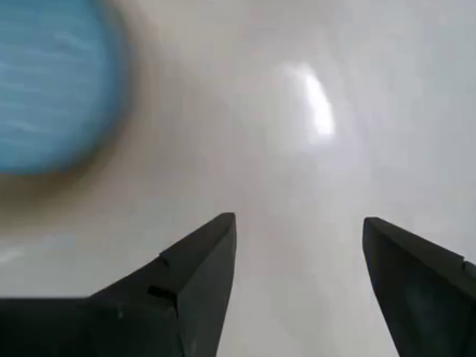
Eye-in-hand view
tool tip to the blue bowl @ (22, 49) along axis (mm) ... 222
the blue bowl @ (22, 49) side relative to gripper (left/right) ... left
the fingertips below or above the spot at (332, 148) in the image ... below
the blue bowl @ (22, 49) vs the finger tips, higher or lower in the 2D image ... higher
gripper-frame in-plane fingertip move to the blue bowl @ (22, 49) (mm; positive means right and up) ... -223, 48
